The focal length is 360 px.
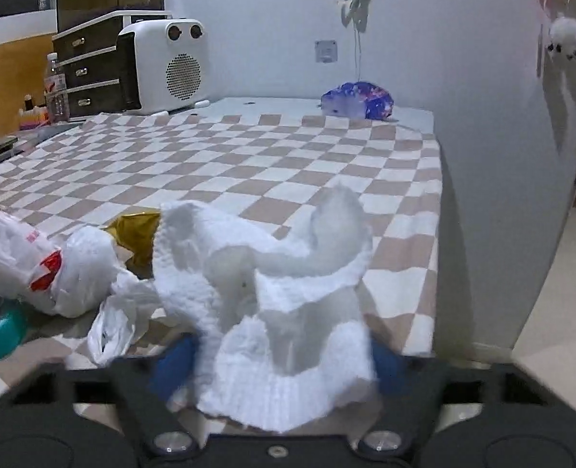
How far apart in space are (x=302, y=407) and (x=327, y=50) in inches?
33.77

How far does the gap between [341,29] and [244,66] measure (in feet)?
0.938

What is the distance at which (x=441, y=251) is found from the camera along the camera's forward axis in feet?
3.007

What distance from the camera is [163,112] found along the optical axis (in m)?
0.735

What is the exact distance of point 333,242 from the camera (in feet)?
0.460

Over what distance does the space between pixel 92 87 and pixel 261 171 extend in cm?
76.2

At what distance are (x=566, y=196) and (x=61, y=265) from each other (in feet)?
3.247

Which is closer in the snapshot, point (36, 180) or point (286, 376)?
point (286, 376)

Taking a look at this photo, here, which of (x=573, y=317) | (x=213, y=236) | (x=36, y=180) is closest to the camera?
(x=213, y=236)

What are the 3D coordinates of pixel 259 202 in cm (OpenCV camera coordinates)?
(-2.5, -2.7, 30.8)

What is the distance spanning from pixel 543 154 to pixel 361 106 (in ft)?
1.659

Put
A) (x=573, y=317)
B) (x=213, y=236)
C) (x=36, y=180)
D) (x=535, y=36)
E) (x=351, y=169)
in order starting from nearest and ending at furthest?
1. (x=213, y=236)
2. (x=351, y=169)
3. (x=36, y=180)
4. (x=535, y=36)
5. (x=573, y=317)

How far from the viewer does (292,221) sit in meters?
0.276

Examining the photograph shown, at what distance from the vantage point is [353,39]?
0.757m

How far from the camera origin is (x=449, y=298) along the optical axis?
3.186 feet

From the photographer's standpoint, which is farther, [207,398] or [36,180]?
[36,180]

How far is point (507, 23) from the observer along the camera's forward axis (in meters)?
0.585

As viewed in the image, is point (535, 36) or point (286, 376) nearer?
point (286, 376)

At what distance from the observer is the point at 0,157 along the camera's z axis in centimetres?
69.6

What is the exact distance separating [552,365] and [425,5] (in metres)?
1.189

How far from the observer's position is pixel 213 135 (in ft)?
1.769

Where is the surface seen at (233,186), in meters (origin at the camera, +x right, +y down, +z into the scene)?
(-0.053, -0.046, 0.343)

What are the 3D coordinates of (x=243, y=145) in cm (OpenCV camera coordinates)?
(-6.1, -12.1, 47.7)
